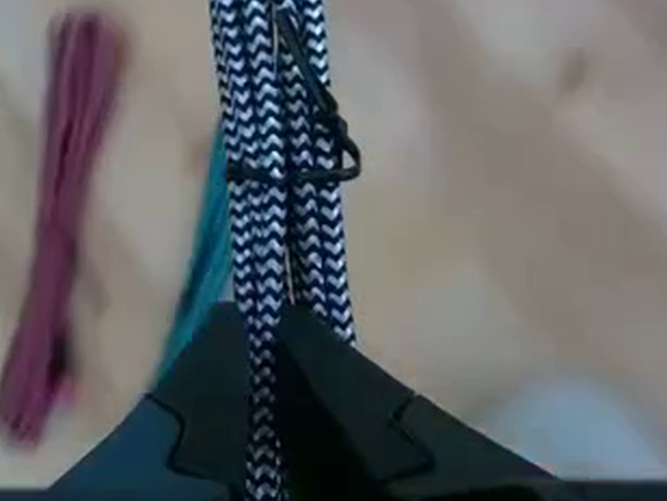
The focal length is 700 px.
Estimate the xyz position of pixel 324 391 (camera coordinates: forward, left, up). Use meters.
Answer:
(0.082, 0.001, -0.016)

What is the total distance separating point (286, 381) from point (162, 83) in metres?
0.17

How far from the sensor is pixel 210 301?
9.65 inches

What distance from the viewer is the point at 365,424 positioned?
0.242 ft

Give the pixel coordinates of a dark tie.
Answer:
(329, 119)

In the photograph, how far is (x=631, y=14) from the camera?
20.9 centimetres

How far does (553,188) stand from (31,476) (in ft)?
0.76

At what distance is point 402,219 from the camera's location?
0.763 ft

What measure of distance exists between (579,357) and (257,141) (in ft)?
0.51

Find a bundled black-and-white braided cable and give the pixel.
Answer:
(264, 35)

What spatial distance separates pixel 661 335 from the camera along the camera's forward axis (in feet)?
0.73

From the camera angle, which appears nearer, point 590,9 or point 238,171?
point 238,171

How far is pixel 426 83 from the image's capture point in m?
0.22

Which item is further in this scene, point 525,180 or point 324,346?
point 525,180

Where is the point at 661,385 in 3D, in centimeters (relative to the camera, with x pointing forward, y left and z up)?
(22.4, -9.3, -3.9)

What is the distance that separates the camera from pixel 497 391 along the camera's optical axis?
235mm

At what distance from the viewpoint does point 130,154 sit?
0.820 ft

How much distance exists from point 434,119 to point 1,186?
17.0 cm

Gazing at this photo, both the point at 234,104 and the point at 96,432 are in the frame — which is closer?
the point at 234,104
